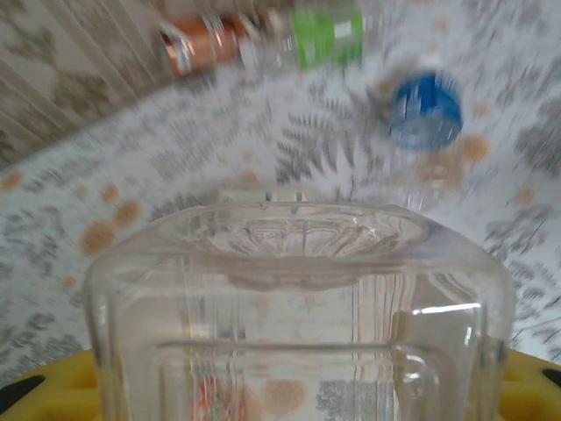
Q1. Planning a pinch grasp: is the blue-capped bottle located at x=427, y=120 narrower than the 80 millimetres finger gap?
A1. Yes

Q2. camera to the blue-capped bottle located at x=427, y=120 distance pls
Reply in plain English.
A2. The distance from the camera to the blue-capped bottle located at x=427, y=120 is 296 millimetres.

